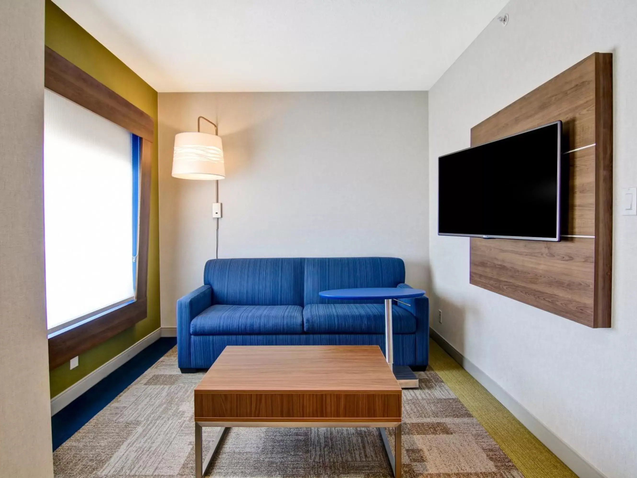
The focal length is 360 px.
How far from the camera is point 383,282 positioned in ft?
11.3

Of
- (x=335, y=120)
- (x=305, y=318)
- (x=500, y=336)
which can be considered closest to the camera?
(x=500, y=336)

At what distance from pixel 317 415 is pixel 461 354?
1781 mm

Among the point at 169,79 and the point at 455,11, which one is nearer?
the point at 455,11

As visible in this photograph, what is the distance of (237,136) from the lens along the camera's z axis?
3.72 meters

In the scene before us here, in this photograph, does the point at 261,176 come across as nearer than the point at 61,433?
No

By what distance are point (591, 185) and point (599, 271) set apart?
369 mm

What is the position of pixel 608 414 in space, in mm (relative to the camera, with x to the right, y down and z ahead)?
(1215, 736, 1535)

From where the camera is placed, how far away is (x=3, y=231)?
3.82 feet

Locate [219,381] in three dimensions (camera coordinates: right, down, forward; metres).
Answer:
(-0.49, 0.70, 1.76)

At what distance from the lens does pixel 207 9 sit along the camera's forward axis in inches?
90.4

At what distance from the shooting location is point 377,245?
3.75 meters

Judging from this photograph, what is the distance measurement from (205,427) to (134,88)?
293cm

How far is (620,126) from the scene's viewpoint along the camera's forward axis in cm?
147

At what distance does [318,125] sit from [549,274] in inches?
102

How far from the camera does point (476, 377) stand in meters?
2.72

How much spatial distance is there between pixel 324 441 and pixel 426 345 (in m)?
1.24

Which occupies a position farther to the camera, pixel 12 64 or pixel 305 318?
pixel 305 318

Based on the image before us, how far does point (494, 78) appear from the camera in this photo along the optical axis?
242cm

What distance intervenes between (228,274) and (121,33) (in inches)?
82.2

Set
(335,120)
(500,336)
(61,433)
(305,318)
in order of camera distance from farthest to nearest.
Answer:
(335,120)
(305,318)
(500,336)
(61,433)

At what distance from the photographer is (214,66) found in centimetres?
311

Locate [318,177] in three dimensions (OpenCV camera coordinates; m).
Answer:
(0.00, -0.63, 3.73)
